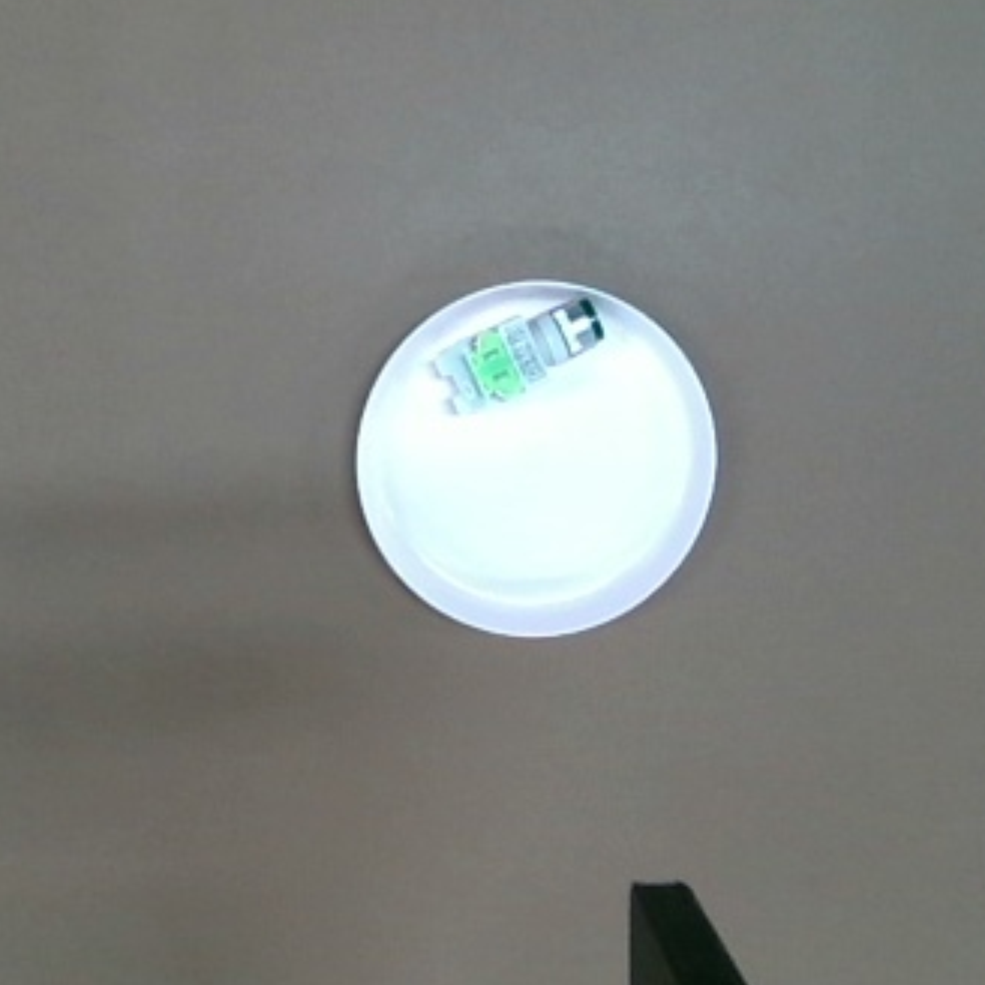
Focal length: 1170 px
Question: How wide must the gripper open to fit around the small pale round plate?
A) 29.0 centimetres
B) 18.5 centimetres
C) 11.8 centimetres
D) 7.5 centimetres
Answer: B) 18.5 centimetres

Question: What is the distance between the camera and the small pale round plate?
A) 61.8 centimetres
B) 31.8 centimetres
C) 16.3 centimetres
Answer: A) 61.8 centimetres

